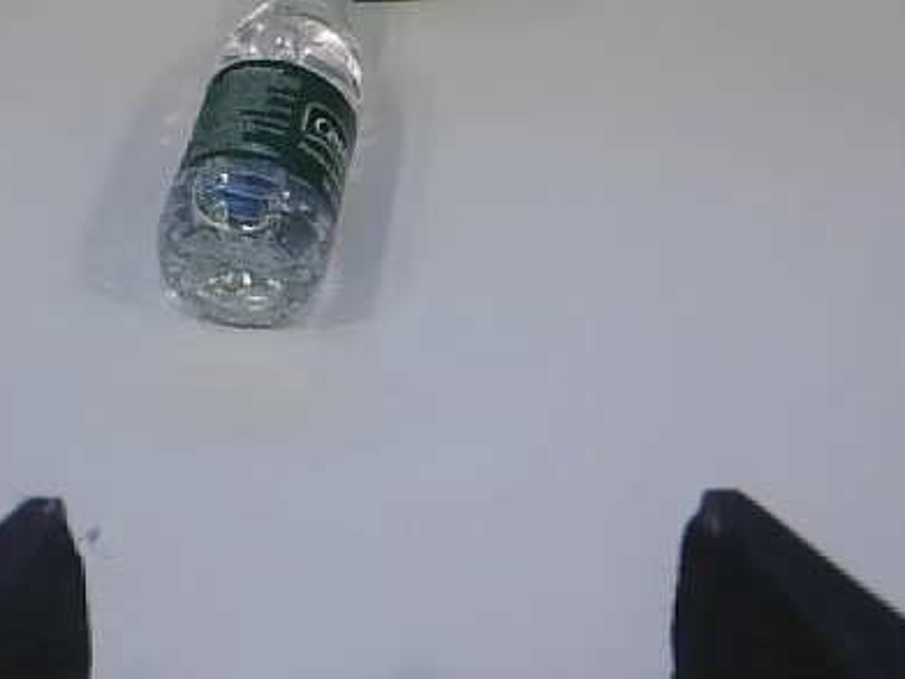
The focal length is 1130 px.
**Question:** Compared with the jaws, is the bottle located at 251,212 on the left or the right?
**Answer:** Hmm, left.

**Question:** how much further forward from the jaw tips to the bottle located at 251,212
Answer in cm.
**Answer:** Around 25.9 cm to go.

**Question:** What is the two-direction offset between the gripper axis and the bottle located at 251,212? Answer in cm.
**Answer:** Shift 3.7 cm left and 6.0 cm down.

